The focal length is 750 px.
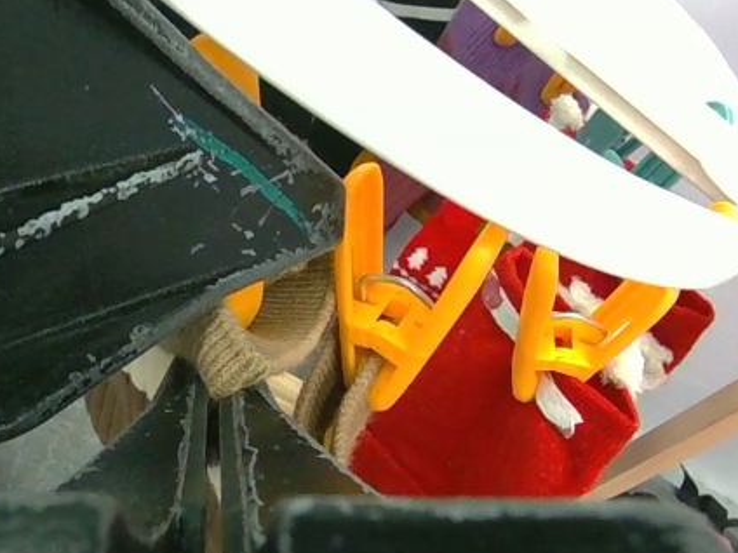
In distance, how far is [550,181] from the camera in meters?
0.118

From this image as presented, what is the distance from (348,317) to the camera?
0.475ft

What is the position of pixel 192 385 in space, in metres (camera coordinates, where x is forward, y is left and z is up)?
(0.114, 0.027, -0.017)

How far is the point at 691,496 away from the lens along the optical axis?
2.352ft

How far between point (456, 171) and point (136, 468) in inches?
2.52

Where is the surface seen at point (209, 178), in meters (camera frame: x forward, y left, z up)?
(0.105, 0.023, 0.014)

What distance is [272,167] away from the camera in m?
0.113

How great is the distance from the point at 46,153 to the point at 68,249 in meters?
0.013

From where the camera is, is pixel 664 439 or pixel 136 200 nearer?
pixel 136 200

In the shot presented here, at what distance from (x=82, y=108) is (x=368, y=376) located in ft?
0.284

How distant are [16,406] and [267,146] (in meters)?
0.051

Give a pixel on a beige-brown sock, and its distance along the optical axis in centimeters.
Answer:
(265, 343), 12.5 centimeters

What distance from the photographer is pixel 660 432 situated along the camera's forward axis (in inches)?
19.32

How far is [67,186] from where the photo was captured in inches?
3.50

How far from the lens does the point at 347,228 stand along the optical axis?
13.4 cm

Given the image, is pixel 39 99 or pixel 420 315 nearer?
pixel 39 99

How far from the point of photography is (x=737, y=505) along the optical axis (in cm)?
74.7

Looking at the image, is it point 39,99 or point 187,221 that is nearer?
point 39,99

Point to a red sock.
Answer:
(483, 413)
